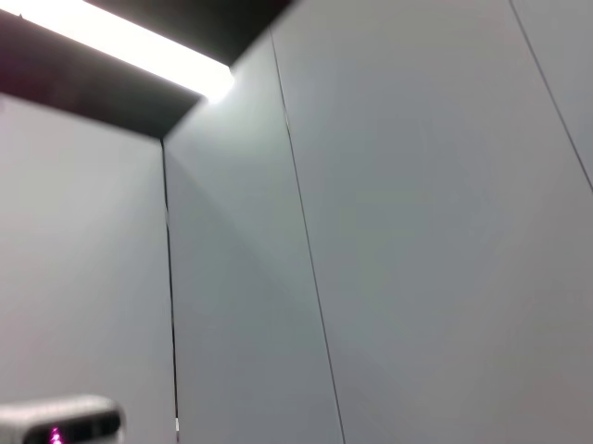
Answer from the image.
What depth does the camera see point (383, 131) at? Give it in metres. ~0.762 m
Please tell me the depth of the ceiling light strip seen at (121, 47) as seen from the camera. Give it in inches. ~56.5 in
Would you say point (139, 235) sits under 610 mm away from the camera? No
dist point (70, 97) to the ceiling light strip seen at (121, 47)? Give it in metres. ~1.211 m
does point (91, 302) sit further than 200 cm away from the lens No
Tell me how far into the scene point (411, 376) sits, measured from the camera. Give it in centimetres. ~68.3 cm
